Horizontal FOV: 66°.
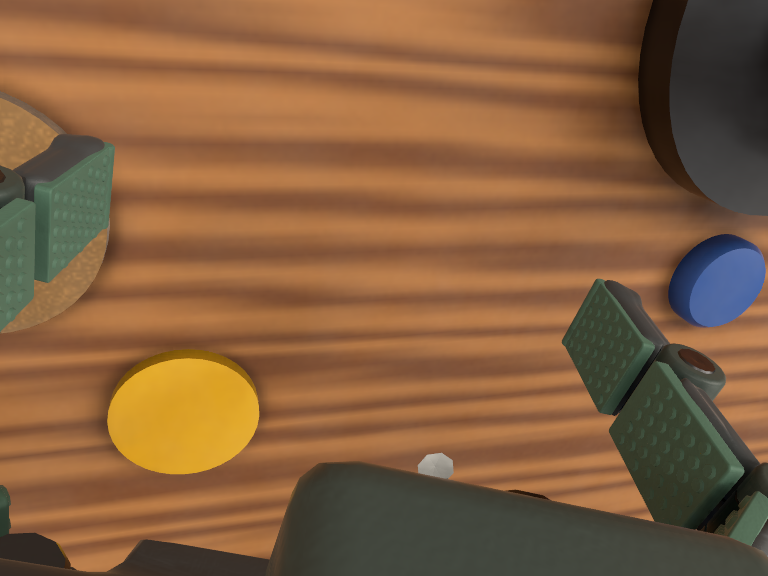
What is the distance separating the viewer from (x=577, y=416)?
376 mm

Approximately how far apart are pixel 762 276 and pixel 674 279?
0.168 ft

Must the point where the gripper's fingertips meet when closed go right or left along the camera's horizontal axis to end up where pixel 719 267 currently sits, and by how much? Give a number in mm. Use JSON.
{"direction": "right", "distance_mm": 192}

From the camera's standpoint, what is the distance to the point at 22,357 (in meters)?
0.262

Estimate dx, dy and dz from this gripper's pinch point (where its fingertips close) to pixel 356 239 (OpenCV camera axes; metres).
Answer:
(-0.006, -0.012, 0.108)

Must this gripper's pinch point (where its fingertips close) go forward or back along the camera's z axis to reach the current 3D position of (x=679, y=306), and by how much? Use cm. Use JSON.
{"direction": "forward", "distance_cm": 17.1}

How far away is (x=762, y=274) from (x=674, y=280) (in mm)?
51

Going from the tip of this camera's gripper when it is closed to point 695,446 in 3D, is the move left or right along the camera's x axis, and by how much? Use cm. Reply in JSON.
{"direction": "right", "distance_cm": 7.2}

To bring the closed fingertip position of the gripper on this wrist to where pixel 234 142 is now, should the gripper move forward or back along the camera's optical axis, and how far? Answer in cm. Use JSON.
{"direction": "forward", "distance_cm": 7.3}

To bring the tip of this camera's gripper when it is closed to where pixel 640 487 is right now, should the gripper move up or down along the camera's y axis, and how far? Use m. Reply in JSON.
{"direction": "down", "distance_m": 0.056}

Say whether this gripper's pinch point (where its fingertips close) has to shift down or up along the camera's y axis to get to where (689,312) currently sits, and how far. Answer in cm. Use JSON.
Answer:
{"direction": "down", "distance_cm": 2.4}

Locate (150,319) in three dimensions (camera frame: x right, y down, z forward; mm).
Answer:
(-106, 14, 270)

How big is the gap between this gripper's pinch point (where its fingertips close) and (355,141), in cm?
10.2

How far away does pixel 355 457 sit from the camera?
341 millimetres

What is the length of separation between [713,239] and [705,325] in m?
0.051

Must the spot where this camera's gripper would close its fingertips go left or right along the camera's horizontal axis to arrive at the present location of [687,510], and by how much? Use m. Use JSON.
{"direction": "right", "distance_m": 0.069}

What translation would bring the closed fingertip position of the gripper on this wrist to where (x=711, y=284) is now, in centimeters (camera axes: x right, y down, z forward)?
(19.0, 0.8, 16.1)

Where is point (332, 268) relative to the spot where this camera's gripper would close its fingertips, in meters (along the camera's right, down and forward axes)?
(-0.018, 0.001, 0.111)

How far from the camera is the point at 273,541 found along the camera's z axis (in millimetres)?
354

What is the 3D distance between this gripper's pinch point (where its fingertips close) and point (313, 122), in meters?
0.101
